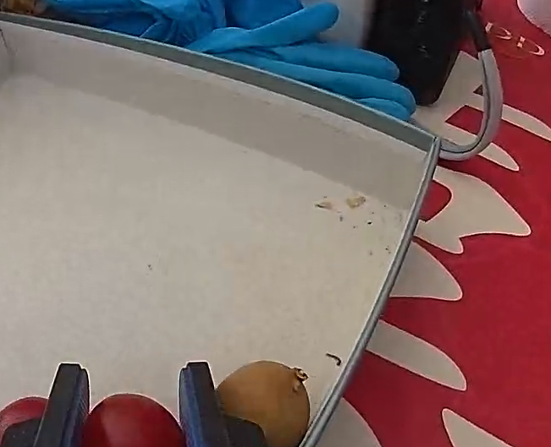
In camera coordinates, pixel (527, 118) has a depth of 0.243 meters.
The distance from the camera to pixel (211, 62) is 0.186 meters.
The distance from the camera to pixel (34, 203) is 0.181 meters.
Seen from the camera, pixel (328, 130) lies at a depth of 0.181 meters.
